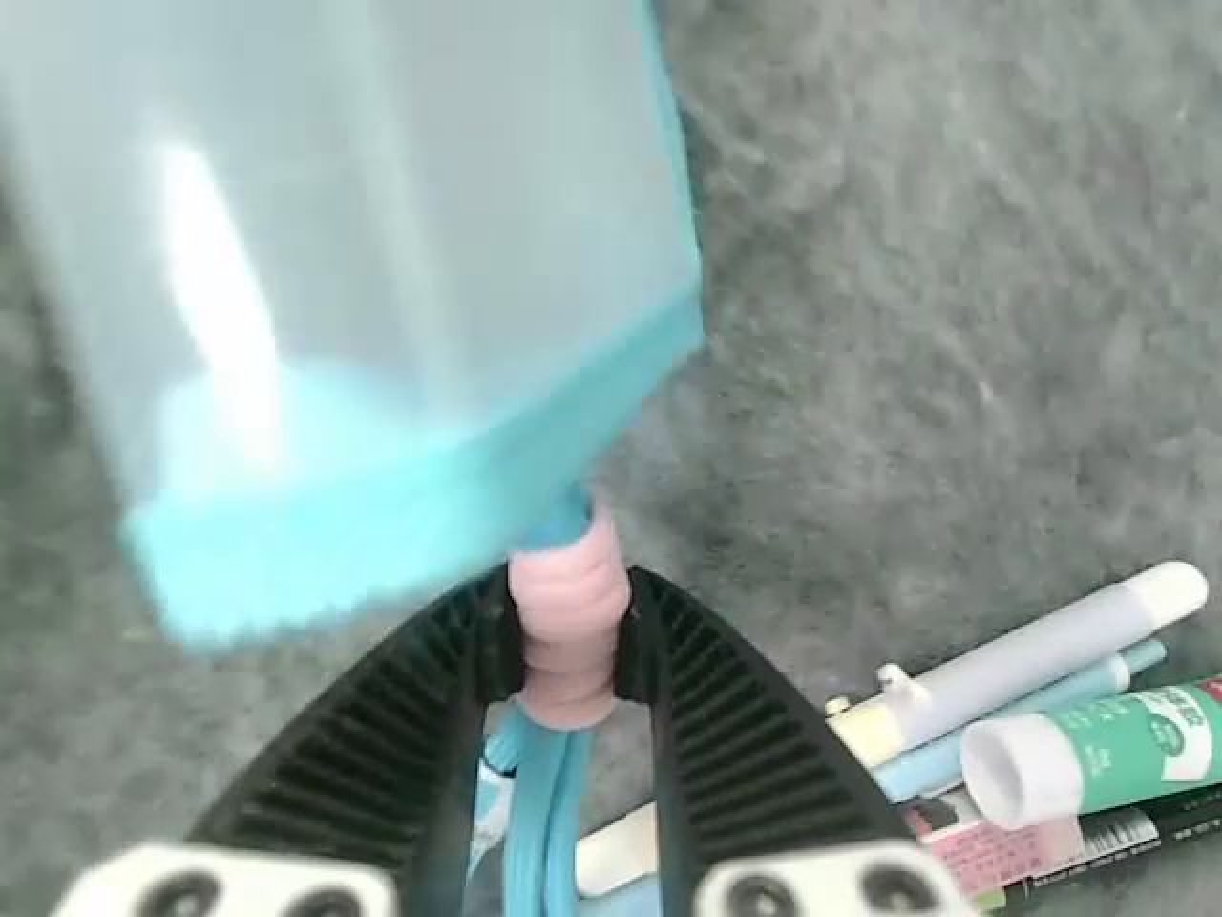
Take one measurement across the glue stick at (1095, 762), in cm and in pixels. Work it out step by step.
Physical span ≈ 2.1 cm
Edge pixels: (1083, 700), (1105, 808)
Span in pixels = √((1105 − 1083)² + (808 − 700)²) = 110 px
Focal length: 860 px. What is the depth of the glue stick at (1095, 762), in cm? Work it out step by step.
Distance from the camera = focal length × physical span / span in pixels = 860 × 2.1 / 110 = 16.4 cm
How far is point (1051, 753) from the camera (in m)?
0.17
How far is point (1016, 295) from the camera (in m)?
0.18
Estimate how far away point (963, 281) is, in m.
0.18
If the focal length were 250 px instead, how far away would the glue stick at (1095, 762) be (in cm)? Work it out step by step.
Distance from the camera = focal length × physical span / span in pixels = 250 × 2.1 / 110 = 4.8 cm
